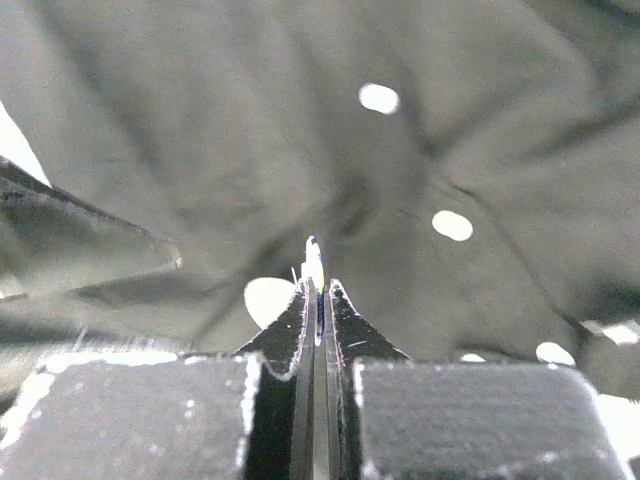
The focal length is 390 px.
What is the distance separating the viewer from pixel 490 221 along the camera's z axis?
0.576 ft

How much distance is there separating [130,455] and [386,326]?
178 mm

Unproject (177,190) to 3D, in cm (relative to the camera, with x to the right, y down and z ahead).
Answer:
(-8.3, -3.0, 22.0)

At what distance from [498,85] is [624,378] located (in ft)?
0.438

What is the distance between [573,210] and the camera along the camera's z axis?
164 mm

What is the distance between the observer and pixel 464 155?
0.159 m

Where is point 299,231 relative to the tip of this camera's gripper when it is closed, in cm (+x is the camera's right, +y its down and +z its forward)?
(-1.2, -2.3, 5.1)

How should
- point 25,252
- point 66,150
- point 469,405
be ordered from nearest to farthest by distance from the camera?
1. point 469,405
2. point 25,252
3. point 66,150

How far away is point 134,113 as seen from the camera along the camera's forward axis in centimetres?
22.1

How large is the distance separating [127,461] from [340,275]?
172mm

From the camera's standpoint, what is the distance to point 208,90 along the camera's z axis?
20.5 centimetres

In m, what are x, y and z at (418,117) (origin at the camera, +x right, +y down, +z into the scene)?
(0.041, -0.055, 0.170)

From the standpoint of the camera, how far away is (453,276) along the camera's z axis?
7.30 inches

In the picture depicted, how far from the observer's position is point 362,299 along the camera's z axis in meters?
0.200

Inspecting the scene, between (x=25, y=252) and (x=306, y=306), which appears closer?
(x=306, y=306)

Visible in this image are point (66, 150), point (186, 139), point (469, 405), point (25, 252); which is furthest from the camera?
point (66, 150)

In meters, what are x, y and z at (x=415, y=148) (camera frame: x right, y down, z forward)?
(0.038, -0.040, 0.164)

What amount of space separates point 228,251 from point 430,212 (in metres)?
0.110

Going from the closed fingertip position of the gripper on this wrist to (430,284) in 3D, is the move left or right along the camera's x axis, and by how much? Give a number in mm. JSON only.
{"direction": "right", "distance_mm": 53}

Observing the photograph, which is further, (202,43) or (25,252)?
(202,43)

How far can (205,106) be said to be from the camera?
207 mm

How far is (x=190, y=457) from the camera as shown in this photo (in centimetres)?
2.9

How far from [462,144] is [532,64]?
0.039 m

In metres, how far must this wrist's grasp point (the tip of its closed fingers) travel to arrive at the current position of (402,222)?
0.057

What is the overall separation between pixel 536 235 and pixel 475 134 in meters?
0.053

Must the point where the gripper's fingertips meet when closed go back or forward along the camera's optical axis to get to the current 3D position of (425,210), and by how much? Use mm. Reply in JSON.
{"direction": "forward", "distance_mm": 30}

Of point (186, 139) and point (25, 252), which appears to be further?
point (186, 139)
